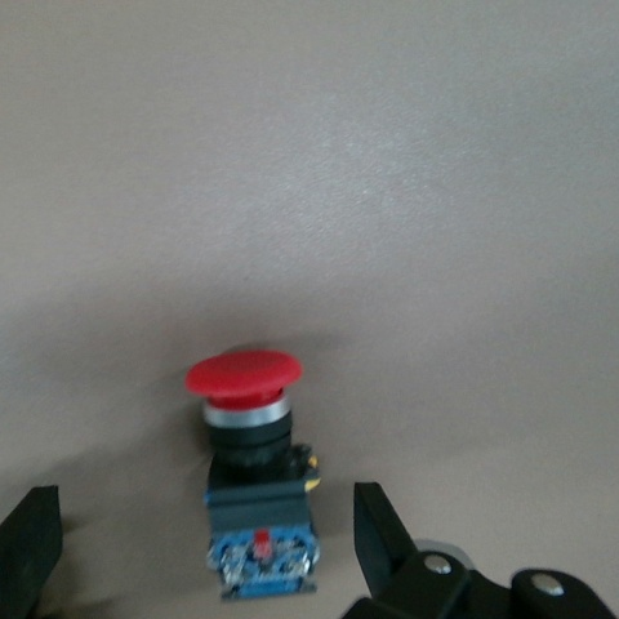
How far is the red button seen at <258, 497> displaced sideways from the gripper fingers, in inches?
0.7 right
